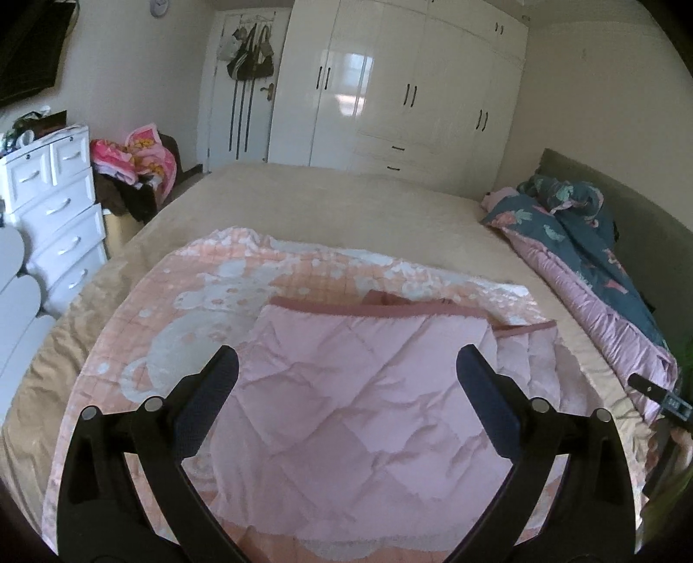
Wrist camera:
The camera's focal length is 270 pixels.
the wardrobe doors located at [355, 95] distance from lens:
2.0 metres
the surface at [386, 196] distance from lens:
1.2 metres
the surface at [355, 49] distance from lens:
1.7 metres
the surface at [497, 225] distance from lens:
1.1 metres
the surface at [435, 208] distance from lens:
1.3 metres
